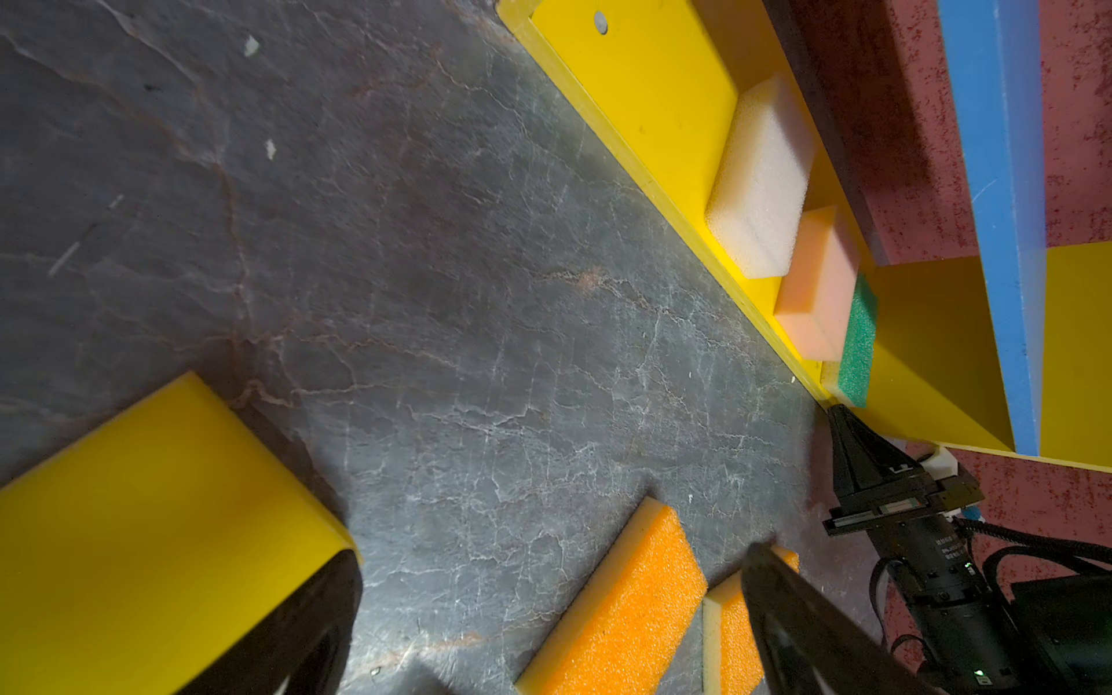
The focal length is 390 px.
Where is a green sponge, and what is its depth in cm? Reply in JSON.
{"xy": [843, 375], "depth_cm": 37.3}
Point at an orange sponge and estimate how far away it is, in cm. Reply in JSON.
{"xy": [731, 667], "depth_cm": 27.4}
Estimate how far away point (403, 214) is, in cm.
15.2
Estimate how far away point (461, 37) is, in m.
0.166
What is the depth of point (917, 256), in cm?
57.0
